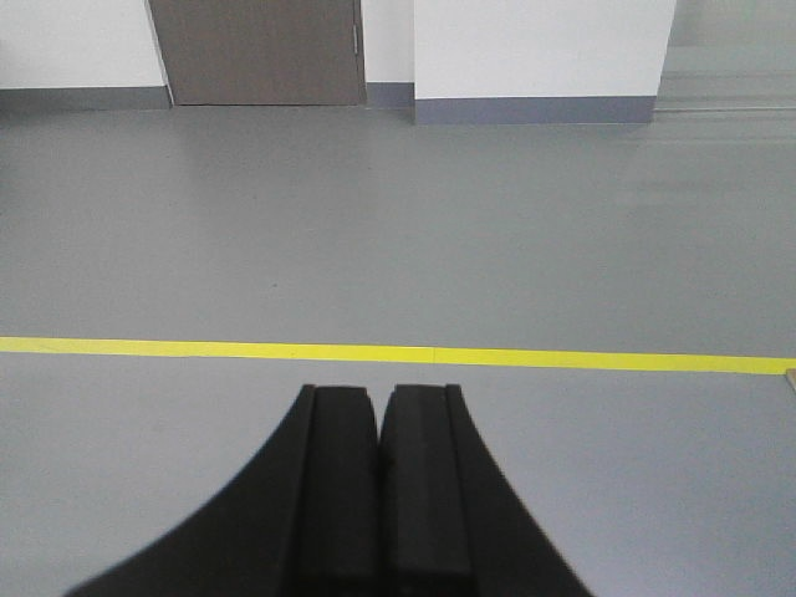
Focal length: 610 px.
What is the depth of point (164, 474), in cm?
116.2
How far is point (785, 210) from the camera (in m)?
1.833
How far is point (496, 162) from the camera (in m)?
2.210
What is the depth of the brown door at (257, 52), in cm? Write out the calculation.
Real size ≈ 90.6 cm
Edges: (161, 52), (362, 52)
Apparent size = 362 - 161 = 201 px
Distance from the camera = focal length · real size / apparent size = 610 · 90.6 / 201 = 275.0 cm
